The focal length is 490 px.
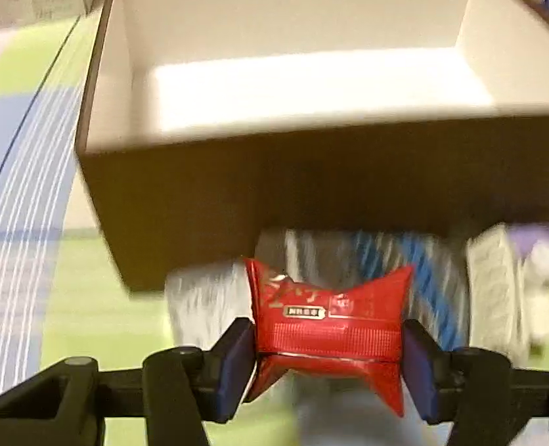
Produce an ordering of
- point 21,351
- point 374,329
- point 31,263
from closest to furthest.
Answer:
point 374,329
point 21,351
point 31,263

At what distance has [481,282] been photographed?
0.260 meters

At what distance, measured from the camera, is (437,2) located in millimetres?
429

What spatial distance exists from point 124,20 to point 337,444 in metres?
0.358

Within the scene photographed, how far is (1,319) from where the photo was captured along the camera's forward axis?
275 mm

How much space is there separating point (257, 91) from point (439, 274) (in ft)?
0.781

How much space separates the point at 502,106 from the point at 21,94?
461 millimetres

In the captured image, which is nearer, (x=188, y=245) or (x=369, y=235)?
(x=188, y=245)

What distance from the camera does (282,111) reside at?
404 mm

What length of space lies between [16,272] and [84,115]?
0.470 ft

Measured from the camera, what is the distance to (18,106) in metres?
0.407

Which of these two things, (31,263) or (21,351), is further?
(31,263)

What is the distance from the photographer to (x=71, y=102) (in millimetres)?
411

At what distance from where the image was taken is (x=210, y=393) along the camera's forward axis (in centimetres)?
9.7

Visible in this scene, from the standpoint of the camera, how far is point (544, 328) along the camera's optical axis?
9.58 inches

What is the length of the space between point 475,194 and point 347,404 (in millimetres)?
146

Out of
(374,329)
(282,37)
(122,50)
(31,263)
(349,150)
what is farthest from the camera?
(282,37)

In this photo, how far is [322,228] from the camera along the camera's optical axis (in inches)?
10.73

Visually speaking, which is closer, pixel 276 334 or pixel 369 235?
pixel 276 334

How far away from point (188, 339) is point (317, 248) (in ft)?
0.277

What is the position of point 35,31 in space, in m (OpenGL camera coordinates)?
(-0.287, 0.220, -0.495)

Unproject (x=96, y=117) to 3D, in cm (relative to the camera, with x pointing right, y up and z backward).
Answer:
(-9.6, 5.5, -24.7)

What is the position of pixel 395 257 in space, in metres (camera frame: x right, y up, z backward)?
(0.067, -0.020, -0.268)
